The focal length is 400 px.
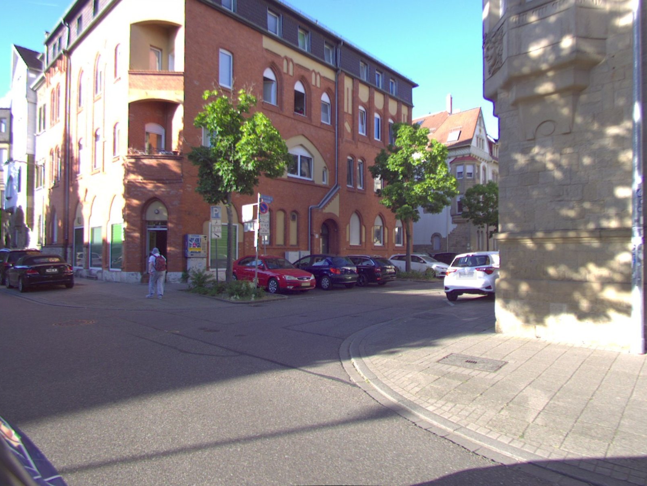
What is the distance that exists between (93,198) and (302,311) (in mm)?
15913

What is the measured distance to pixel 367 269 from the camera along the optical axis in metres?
18.8

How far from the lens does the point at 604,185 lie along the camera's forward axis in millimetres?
5983

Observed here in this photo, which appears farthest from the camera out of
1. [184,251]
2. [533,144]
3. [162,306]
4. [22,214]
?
[22,214]

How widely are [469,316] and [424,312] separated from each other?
1.75 m

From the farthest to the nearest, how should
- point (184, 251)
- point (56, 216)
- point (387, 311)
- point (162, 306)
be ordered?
1. point (56, 216)
2. point (184, 251)
3. point (162, 306)
4. point (387, 311)

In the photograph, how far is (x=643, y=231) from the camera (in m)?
5.39

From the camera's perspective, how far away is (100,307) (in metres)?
12.1

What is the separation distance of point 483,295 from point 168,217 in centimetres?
1389

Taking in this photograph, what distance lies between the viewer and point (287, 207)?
76.0 feet

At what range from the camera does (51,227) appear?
87.6 feet

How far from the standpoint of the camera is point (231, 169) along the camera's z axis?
14.6 m

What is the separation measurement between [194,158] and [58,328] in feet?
28.7

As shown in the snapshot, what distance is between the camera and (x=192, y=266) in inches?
731

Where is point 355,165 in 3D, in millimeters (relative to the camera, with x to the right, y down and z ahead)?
(2179, -5132, 27305)

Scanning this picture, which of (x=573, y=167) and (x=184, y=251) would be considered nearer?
(x=573, y=167)

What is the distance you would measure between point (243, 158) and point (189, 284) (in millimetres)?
7594

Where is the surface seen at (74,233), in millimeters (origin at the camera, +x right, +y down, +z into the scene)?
(-14479, -532, 24070)

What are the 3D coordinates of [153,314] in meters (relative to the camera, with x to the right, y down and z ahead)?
(-4.57, 1.87, 11.08)

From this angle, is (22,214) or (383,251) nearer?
(383,251)

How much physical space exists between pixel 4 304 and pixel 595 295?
15466 millimetres

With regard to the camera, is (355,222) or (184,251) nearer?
(184,251)

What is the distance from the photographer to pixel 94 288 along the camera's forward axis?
1728 cm
